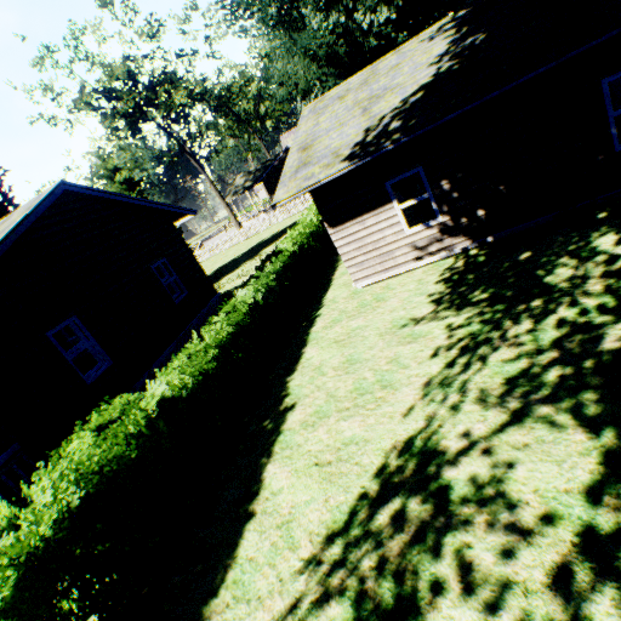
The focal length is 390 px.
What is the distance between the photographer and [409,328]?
28.4 feet

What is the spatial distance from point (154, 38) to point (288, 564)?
39211mm

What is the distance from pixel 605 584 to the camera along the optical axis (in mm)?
3271

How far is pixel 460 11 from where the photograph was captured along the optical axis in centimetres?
1224

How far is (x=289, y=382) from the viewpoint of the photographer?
30.1 feet

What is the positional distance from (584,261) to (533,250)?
148cm

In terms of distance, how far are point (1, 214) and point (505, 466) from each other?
1047 inches

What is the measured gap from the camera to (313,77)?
46.5m

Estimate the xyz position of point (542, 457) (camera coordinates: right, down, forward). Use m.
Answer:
(2.72, 1.73, 4.52)

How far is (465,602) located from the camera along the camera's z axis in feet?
12.0

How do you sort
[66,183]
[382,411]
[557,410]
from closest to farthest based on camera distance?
[557,410], [382,411], [66,183]

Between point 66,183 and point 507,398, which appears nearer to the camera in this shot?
point 507,398

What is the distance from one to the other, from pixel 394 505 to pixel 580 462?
217 centimetres

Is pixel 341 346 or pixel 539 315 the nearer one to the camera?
pixel 539 315

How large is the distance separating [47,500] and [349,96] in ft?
43.1

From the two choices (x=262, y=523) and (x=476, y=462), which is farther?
(x=262, y=523)

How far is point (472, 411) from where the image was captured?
5.65 m

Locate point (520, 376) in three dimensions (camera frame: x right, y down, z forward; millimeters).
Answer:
(3156, 995, 5793)

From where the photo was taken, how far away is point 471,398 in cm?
589

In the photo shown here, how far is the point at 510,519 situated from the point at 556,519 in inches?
16.9

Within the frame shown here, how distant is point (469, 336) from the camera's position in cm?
729

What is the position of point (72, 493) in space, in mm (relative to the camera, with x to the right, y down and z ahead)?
(-3118, 2392, 5082)

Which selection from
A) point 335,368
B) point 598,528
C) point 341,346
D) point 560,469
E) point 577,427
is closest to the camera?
point 598,528
